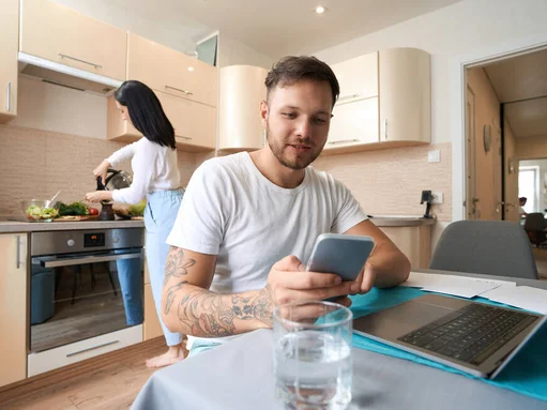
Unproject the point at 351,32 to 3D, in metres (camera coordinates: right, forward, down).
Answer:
(0.73, 3.16, -1.61)

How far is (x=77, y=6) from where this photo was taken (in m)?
2.43

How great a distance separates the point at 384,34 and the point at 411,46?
0.30 m

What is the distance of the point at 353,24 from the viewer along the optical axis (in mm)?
2997

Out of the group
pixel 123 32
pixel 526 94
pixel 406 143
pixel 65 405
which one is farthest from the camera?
pixel 526 94

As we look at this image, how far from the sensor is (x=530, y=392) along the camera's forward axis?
14.9 inches

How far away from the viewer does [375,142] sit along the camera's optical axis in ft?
9.24

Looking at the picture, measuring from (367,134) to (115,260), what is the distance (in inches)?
84.2

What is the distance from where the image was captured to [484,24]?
2.58 metres

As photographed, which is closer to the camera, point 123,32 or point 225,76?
point 123,32

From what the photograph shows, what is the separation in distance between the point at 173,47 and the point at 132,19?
1.36 ft

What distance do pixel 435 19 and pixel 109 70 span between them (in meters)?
2.59

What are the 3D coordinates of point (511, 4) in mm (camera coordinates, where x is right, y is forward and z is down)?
(1731, 2473, -1459)

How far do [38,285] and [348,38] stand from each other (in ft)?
10.5

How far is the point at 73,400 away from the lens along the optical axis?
1.63m

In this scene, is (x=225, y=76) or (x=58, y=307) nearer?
(x=58, y=307)

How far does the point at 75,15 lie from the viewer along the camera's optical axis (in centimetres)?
217

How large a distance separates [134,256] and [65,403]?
820 mm

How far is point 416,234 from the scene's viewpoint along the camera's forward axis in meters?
2.60

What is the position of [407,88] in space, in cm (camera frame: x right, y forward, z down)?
(107, 272, -94)

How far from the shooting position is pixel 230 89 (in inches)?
123

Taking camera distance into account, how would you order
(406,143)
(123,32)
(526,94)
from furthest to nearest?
(526,94)
(406,143)
(123,32)
